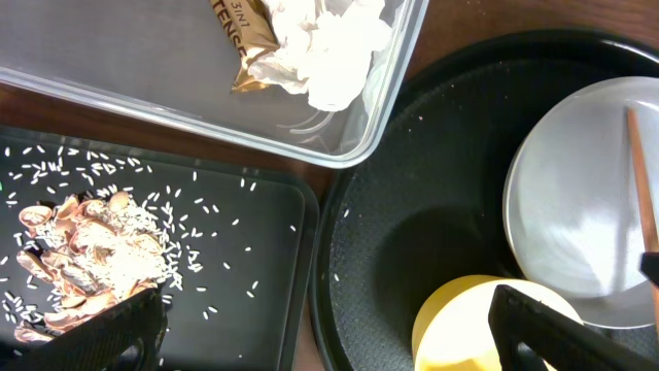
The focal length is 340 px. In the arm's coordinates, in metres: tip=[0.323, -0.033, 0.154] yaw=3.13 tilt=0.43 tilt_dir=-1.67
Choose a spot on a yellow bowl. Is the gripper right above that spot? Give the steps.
Yellow bowl: pixel (454, 345)
Going straight down, the gripper lands at: (320, 226)
Offset right in the picture: about 0.107 m
Offset up in the picture: about -0.095 m
Picture right, in the arm's axes = (cos(yaw), sin(yaw)) = (cos(3.13), sin(3.13)) = (-1.000, 0.012)
Picture up, in the arm's axes = (-sin(yaw), cos(yaw)) = (-0.012, -1.000)
Move = offset right * picture right + offset up * picture up = 0.107 * (-1.000, 0.012) + (-0.095) * (-0.012, -1.000) = (-0.106, 0.096) m
Goal = tip + move = (0.323, -0.033) + (-0.106, 0.096) = (0.217, 0.063) m
Distance to move = sqrt((-0.106)^2 + 0.096^2) = 0.143 m
Lined up (within 0.02 m)? 0.143 >= 0.02, so no
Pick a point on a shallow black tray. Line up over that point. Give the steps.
Shallow black tray: pixel (417, 237)
Going straight down, the gripper lands at: (320, 226)
Offset right in the picture: about 0.076 m
Offset up in the picture: about -0.010 m
Picture right, in the arm's axes = (cos(yaw), sin(yaw)) = (cos(3.13), sin(3.13)) = (-1.000, 0.012)
Picture up, in the arm's axes = (-sin(yaw), cos(yaw)) = (-0.012, -1.000)
Move = offset right * picture right + offset up * picture up = 0.076 * (-1.000, 0.012) + (-0.010) * (-0.012, -1.000) = (-0.076, 0.011) m
Goal = tip + move = (0.323, -0.033) + (-0.076, 0.011) = (0.247, -0.022) m
Distance to move = sqrt((-0.076)^2 + 0.011^2) = 0.077 m
Lined up to begin with (within 0.02 m)? 0.077 >= 0.02, so no
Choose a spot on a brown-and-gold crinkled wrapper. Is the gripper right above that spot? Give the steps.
Brown-and-gold crinkled wrapper: pixel (254, 31)
Going straight down, the gripper lands at: (320, 226)
Offset right in the picture: about -0.044 m
Offset up in the picture: about 0.131 m
Picture right, in the arm's axes = (cos(yaw), sin(yaw)) = (cos(3.13), sin(3.13)) = (-1.000, 0.012)
Picture up, in the arm's axes = (-sin(yaw), cos(yaw)) = (-0.012, -1.000)
Move = offset right * picture right + offset up * picture up = -0.044 * (-1.000, 0.012) + 0.131 * (-0.012, -1.000) = (0.042, -0.132) m
Goal = tip + move = (0.323, -0.033) + (0.042, -0.132) = (0.365, -0.165) m
Distance to move = sqrt(0.042^2 + (-0.132)^2) = 0.139 m
Lined up (within 0.02 m)? 0.139 >= 0.02, so no
